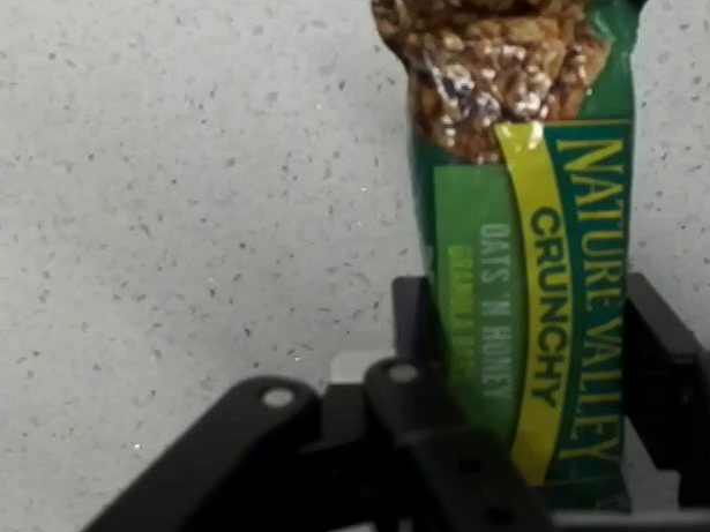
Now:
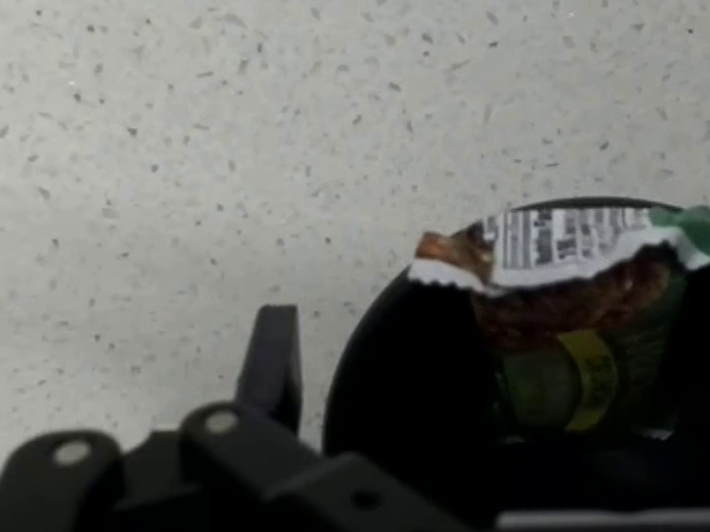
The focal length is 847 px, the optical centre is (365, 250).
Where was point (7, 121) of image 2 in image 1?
[128, 299]
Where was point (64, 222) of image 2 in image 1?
[147, 388]
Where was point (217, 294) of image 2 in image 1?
hidden
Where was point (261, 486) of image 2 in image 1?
on the gripper
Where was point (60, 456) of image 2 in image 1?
on the gripper
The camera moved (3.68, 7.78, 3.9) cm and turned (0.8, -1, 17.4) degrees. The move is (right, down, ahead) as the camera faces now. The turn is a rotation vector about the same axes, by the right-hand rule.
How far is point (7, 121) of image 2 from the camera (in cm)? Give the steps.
Same point in image 1: (128, 299)
Lens distortion: small
With the camera's turn undone = (128, 299) rotated by (-0.8, 1, -17.4) degrees = (170, 377)
Disparity in y = 377 − 121 = 256 px
Pixels from centre = 377 − 250 = 127 px
Depth = (focal length × move down − pixels from centre × move ahead) ÷ disparity = (847 × 7.78 − 127 × 3.9) ÷ 256 = (6589.66 − 495.3) ÷ 256 = 6094.36 ÷ 256 = 23.8 cm
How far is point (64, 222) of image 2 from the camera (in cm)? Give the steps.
Same point in image 1: (147, 388)
Lens distortion: small
With the camera's turn undone = (147, 388) rotated by (-0.8, 1, -17.4) degrees = (215, 456)
Disparity in y = 456 − 222 = 234 px
Pixels from centre = 456 − 250 = 206 px
Depth = (focal length × move down − pixels from centre × move ahead) ÷ disparity = (847 × 7.78 − 206 × 3.9) ÷ 234 = (6589.66 − 803.4) ÷ 234 = 5786.26 ÷ 234 = 24.7 cm
